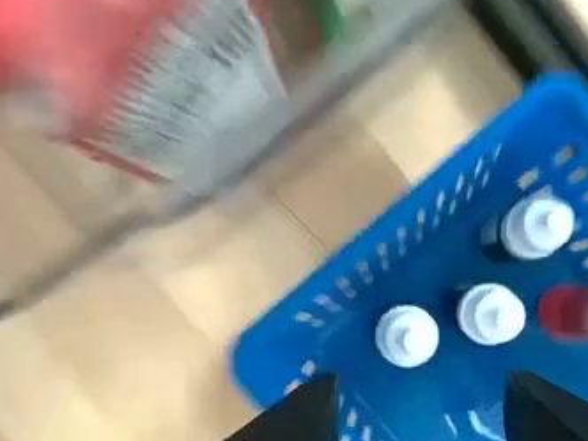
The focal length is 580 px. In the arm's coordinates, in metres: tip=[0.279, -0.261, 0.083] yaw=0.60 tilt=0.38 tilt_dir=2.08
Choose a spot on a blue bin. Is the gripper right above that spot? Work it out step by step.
Blue bin: pixel (401, 429)
Going straight down, the gripper lands at: (402, 365)
Offset right in the picture ≈ 0.000 m
Offset up in the picture ≈ -0.022 m
Picture right, in the arm's axes = (cos(yaw), sin(yaw)) = (cos(0.60), sin(0.60)) = (0.825, 0.565)
Picture up, in the arm's axes = (-sin(yaw), cos(yaw)) = (-0.565, 0.825)
Move = offset right * picture right + offset up * picture up = 0.000 * (0.825, 0.565) + (-0.022) * (-0.565, 0.825) = (0.012, -0.018) m
Goal = tip + move = (0.279, -0.261) + (0.012, -0.018) = (0.291, -0.279) m
Length of the move = sqrt(0.012^2 + (-0.018)^2) = 0.022 m
Lined up (within 0.02 m)? 0.022 >= 0.02, so no
